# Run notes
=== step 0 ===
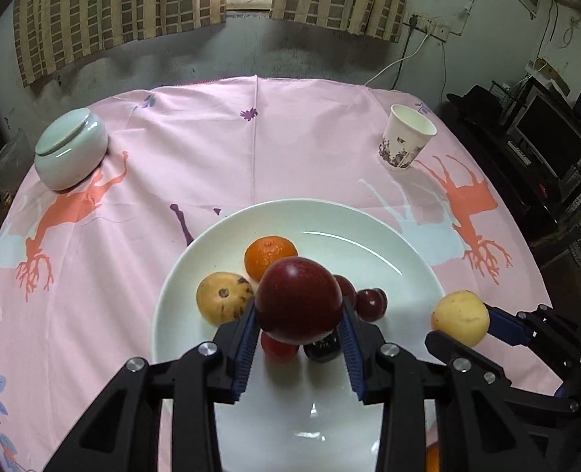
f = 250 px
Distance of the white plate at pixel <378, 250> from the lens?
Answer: 23.6 cm
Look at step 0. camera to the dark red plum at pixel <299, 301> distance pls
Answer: 9.7 cm
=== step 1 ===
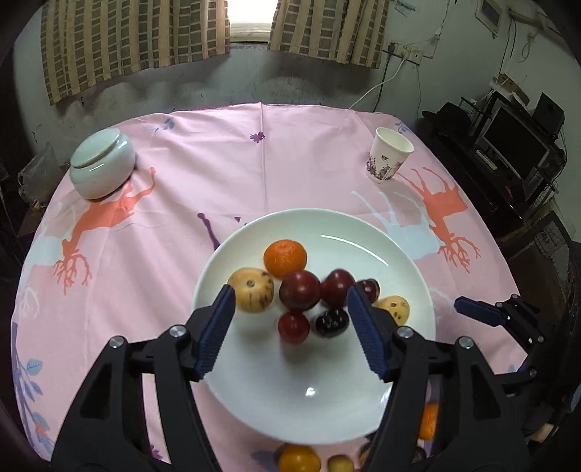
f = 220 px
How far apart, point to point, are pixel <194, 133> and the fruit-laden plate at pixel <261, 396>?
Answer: 45.6 cm
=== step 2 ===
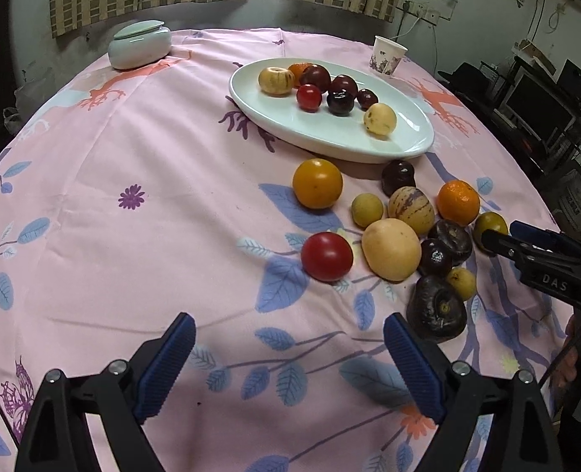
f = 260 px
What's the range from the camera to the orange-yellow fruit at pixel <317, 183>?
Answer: 18.2 cm
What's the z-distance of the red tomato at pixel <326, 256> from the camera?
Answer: 14.9 cm
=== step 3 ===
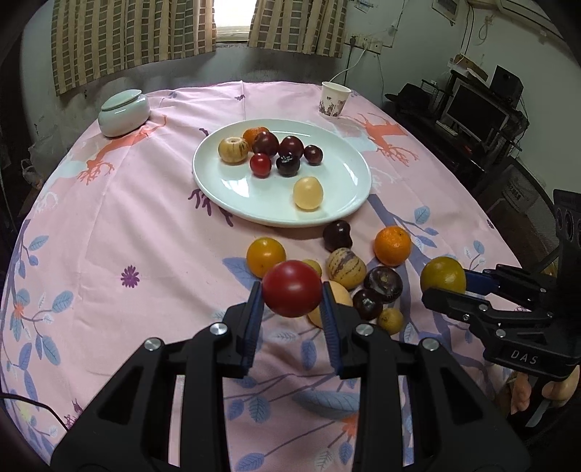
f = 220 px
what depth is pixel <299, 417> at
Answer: 13.5 cm
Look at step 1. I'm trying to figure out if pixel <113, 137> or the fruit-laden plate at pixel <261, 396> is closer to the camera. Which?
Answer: The fruit-laden plate at pixel <261, 396>
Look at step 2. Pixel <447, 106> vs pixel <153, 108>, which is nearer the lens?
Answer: Pixel <153, 108>
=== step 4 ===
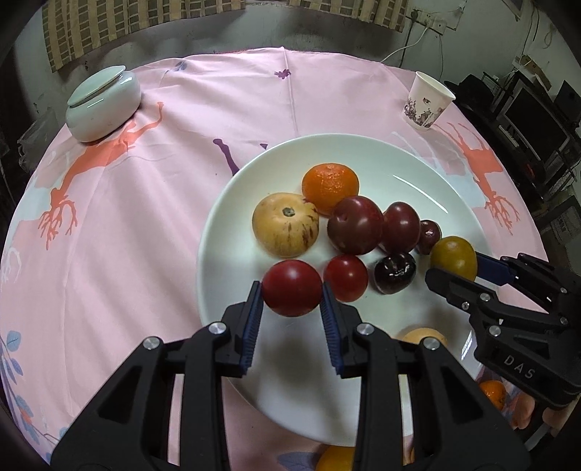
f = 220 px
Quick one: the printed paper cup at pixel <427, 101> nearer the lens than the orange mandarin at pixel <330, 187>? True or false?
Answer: False
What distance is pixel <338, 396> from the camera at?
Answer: 11.6 cm
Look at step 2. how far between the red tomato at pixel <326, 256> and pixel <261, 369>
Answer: 7.5 cm
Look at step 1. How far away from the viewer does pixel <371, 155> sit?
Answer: 35.1 cm
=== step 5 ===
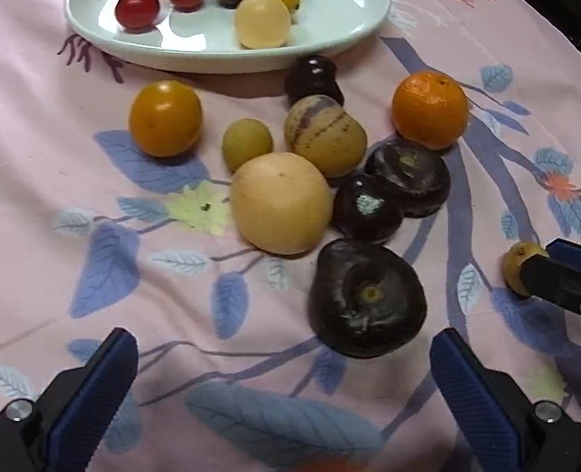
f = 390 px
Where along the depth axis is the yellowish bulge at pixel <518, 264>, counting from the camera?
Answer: 16.0 cm
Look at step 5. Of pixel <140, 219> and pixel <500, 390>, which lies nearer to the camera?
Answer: Pixel <500, 390>
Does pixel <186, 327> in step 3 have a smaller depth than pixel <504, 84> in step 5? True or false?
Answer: True
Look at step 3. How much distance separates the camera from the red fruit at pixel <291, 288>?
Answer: 10.3 cm
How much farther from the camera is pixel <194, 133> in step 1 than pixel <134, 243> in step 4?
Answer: 23.8 cm
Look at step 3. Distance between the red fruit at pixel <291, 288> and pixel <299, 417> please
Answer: 13.0 cm
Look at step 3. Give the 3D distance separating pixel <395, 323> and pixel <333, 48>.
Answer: 116.1 cm
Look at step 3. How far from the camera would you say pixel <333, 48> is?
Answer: 80.4 cm
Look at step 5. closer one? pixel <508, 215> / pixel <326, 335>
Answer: Pixel <326, 335>
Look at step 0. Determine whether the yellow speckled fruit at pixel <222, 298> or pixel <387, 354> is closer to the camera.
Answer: Pixel <387, 354>
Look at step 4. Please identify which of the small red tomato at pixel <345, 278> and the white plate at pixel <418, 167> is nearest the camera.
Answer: The small red tomato
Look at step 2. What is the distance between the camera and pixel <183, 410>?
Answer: 10.7 cm
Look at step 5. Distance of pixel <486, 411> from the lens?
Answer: 7.8 cm
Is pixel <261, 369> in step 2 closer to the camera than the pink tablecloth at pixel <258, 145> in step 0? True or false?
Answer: True
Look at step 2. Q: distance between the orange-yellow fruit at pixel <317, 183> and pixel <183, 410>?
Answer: 17.0 cm
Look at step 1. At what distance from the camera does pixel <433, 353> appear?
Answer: 6.5 cm
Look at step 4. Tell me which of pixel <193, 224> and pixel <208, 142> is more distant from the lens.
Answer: Pixel <208, 142>
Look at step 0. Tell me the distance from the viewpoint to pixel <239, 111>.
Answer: 36.4 cm
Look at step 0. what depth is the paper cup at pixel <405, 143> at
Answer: 28.9 cm
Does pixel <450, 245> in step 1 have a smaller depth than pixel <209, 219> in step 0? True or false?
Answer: False
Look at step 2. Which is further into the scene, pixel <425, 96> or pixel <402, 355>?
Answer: Pixel <425, 96>
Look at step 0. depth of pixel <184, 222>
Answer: 24.2 cm
